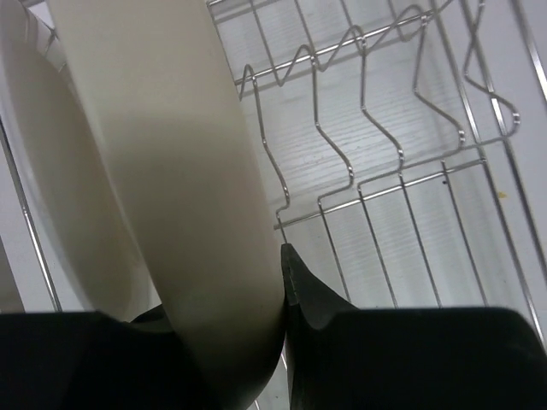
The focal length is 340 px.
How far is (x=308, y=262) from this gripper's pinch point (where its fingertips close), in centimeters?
12.6

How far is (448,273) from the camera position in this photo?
26.0cm

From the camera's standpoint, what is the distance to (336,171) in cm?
26.4

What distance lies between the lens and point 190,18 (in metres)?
0.070

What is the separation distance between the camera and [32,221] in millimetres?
289

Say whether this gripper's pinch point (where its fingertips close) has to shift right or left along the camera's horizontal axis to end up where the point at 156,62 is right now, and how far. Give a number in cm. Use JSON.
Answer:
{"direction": "left", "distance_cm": 1.8}

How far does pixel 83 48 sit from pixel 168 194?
31 millimetres

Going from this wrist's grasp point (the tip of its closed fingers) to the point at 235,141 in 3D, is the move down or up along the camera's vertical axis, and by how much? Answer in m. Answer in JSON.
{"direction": "up", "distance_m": 0.034}

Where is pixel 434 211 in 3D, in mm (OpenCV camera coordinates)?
(123, 3, 259)

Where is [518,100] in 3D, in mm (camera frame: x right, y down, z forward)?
(182, -80, 250)

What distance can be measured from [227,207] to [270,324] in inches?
1.31

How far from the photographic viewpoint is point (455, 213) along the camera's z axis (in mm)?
257

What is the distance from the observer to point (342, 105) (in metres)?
0.261

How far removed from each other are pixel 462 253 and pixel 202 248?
0.245 meters

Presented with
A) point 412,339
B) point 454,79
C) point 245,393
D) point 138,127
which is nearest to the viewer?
point 412,339

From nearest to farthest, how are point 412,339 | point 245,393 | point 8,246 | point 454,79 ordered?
point 412,339 → point 245,393 → point 454,79 → point 8,246

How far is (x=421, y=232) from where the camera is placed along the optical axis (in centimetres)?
26.0

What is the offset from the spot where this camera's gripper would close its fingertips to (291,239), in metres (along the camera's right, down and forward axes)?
(0.019, 0.006, 0.120)

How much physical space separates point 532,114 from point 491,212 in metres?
0.078

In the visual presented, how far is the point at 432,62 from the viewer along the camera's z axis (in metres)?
0.254

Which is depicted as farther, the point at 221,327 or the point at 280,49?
the point at 280,49

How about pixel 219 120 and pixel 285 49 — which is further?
pixel 285 49

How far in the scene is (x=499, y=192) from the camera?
0.254 meters

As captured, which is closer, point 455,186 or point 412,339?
point 412,339

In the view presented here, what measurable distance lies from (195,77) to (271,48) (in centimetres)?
21.6

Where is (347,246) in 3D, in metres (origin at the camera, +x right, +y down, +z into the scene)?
(0.057, 0.031, 0.265)

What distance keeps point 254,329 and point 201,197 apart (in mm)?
35
